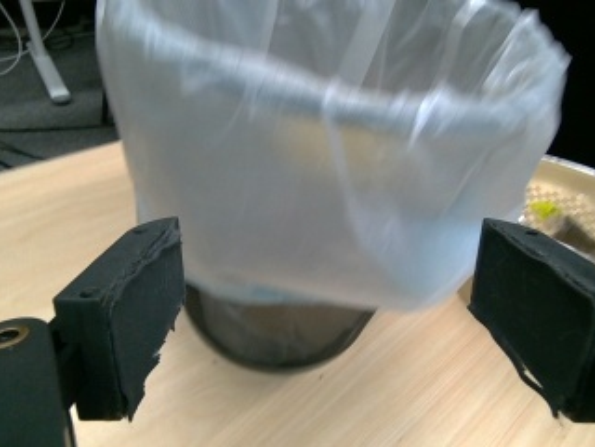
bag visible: true
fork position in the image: fork not visible
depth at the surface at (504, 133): 158 millimeters
